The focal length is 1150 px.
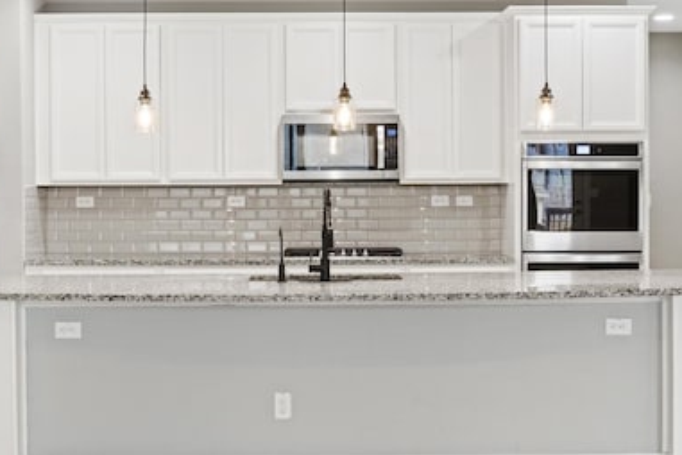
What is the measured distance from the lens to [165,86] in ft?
23.7

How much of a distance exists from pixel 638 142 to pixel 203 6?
9.57 ft

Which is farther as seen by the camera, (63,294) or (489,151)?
(489,151)

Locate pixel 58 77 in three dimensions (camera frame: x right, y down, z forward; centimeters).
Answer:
(-178, -94, 717)

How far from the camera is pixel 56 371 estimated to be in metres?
4.93

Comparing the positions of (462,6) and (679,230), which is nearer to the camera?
(462,6)

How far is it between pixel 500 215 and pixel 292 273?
6.30 feet

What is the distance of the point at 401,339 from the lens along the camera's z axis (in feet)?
16.3

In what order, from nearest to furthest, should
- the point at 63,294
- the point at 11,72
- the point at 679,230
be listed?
the point at 63,294
the point at 11,72
the point at 679,230

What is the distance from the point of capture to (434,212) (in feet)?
25.1

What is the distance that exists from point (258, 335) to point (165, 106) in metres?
2.68

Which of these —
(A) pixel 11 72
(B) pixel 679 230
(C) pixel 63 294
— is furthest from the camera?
(B) pixel 679 230

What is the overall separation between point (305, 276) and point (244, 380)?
2.66 feet

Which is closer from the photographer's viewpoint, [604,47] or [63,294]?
[63,294]

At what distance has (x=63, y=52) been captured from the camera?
715 cm

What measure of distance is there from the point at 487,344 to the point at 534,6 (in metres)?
2.97

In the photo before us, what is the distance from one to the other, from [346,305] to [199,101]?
8.96 ft

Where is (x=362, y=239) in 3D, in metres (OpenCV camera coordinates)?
(0.14, 0.08, 7.63)

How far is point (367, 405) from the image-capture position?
16.3ft

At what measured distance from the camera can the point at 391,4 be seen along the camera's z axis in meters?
7.47

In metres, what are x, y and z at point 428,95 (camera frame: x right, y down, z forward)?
(0.56, -0.83, 7.26)

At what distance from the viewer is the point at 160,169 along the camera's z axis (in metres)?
7.25

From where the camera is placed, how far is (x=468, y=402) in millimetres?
4997
